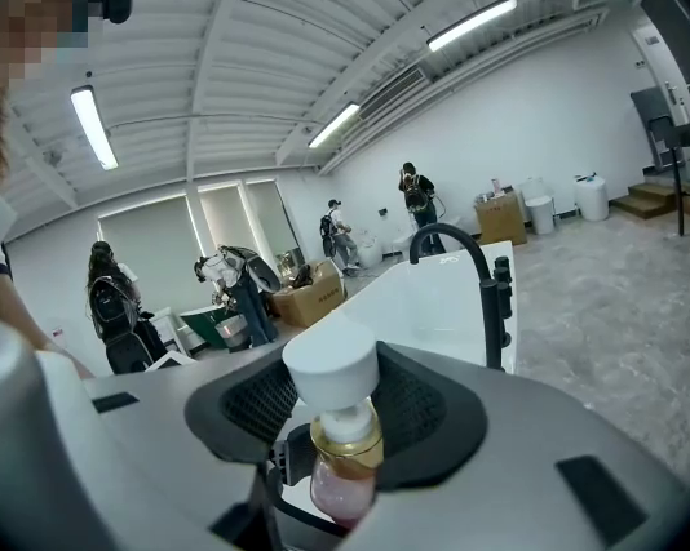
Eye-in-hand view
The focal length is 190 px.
the point at <381, 272> or the point at <389, 78> farther away ... point at <381, 272>
the point at <380, 137> depth estimate (meters) ... 3.18
the point at <167, 271> z distance from camera (meters) ... 2.45
depth of the point at <292, 123> (meters) ... 2.47
Distance (the point at <292, 123>, the point at <167, 271>) (meters) ... 3.12
lens-to-point at <213, 343> distance (meters) ... 2.37
the point at <215, 151> depth from viewpoint (meters) ... 2.32
